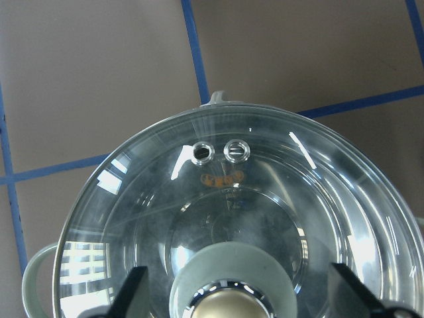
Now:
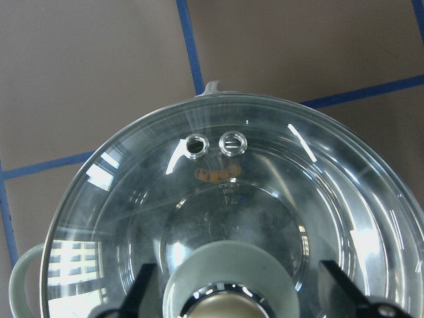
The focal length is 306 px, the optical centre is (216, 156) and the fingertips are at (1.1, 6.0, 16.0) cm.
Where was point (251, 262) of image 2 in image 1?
[252, 262]
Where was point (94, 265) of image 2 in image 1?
[102, 265]
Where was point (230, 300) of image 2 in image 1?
[233, 296]
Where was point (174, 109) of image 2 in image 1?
[181, 118]
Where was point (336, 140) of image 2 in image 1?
[334, 148]
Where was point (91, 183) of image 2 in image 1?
[101, 187]
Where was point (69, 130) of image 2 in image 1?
[79, 135]
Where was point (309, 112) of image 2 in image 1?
[308, 122]
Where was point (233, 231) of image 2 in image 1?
[235, 234]
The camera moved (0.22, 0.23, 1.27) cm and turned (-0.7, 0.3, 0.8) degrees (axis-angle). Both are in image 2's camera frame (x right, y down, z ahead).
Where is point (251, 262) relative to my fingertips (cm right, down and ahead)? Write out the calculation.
In image 1: (252, 262)
Lens distortion: small
Without the rotation = (252, 262) rotated by (0.7, -0.3, -0.8) degrees = (252, 257)
Parallax in y = 257 - 262 = -5 px, too small to triangulate
Estimated depth ~ 15.0 cm
Right of the camera = (x - centre x) * depth / focal length = (251 - 216) * 15.0 / 306 = 1.7 cm
Down from the camera = (y - centre y) * depth / focal length = (262 - 156) * 15.0 / 306 = 5.2 cm
Offset = (right, down, depth) - fingertips = (1.7, 5.2, 15.0) - (1.1, 6.0, 16.0) = (0.6, -0.8, -1.0) cm
Between the fingers? yes
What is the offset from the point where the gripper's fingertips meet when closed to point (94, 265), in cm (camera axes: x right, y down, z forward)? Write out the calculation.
In image 1: (102, 265)
Lens distortion: small
Without the rotation = (102, 265) rotated by (0.7, -0.3, -0.8) degrees = (102, 263)
Parallax in x = 102 - 94 = 8 px, too small to triangulate
Estimated depth ~ 22.5 cm
Right of the camera = (x - centre x) * depth / focal length = (94 - 216) * 22.5 / 306 = -9.0 cm
Down from the camera = (y - centre y) * depth / focal length = (265 - 156) * 22.5 / 306 = 8.0 cm
Offset = (right, down, depth) - fingertips = (-9.0, 8.0, 22.5) - (1.1, 6.0, 16.0) = (-10.1, 2.0, 6.5) cm
Between the fingers? no
